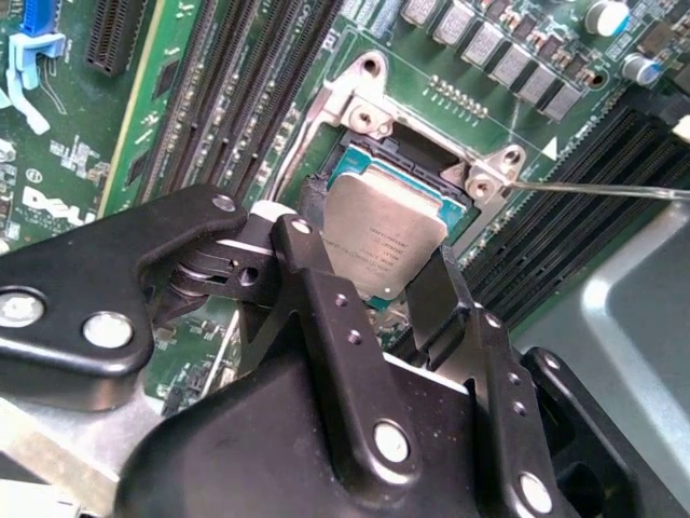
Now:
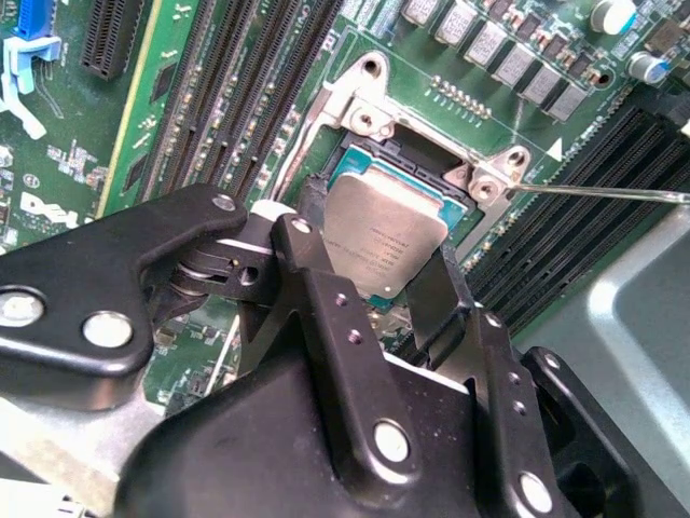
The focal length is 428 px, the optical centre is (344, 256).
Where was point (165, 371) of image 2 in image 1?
[164, 366]
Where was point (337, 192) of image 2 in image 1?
[337, 192]
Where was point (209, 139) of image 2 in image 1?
[210, 136]
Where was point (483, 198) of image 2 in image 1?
[479, 195]
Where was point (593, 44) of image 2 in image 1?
[587, 45]
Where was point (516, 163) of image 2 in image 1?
[512, 162]
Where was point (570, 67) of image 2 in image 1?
[565, 68]
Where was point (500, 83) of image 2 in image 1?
[497, 83]
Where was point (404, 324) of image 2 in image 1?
[401, 320]
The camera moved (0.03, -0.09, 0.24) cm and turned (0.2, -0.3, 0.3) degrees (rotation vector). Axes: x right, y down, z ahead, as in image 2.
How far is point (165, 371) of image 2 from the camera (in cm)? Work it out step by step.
Same point in image 1: (164, 366)
Lens distortion: small
Without the rotation = (164, 366) rotated by (-0.2, 0.3, -0.3) degrees = (167, 368)
Shift in y = 368 - 371 = -3 px, too small to triangulate
Depth ≈ 20.2 cm
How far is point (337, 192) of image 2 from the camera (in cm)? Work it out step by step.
Same point in image 1: (337, 192)
Lens distortion: small
Without the rotation = (337, 192) rotated by (-0.2, 0.3, -0.3) degrees = (339, 194)
Shift in x = 339 - 337 = 2 px, too small to triangulate
Depth ≈ 13.8 cm
